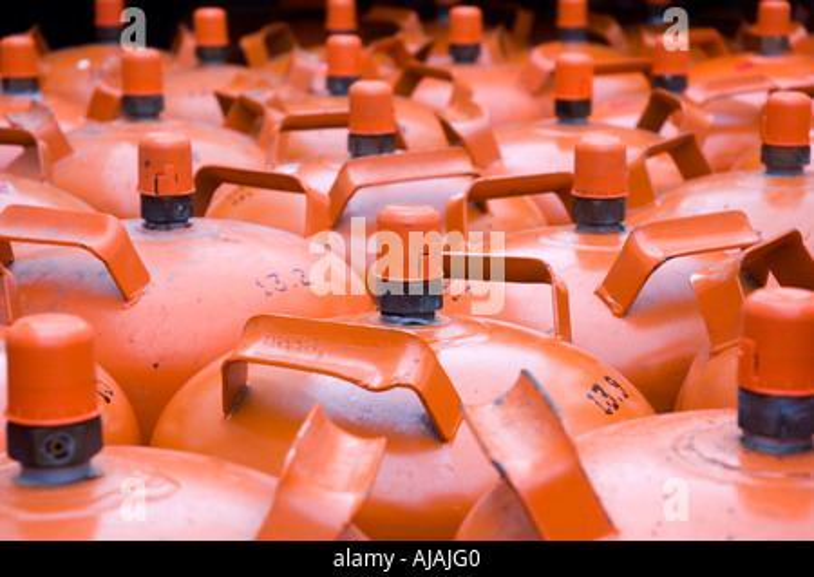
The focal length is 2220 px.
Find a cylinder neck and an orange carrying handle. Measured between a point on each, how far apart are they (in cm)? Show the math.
Cylinder neck: pixel (55, 453), depth ~ 107.5 cm
Orange carrying handle: pixel (346, 362), depth ~ 125.0 cm
Gap across the image ~ 14.1 cm
Depth gap = 125.0 - 107.5 = 17.5 cm
Total distance = sqrt(gap across the image**2 + depth gap**2) = sqrt(14.1**2 + 17.5**2) = 22.5 cm
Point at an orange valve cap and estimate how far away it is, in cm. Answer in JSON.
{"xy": [165, 165], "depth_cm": 157.9}
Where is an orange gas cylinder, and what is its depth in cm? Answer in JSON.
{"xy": [395, 382], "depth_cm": 122.5}
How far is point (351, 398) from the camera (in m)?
1.262
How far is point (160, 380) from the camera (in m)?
1.478
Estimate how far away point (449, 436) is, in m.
1.238
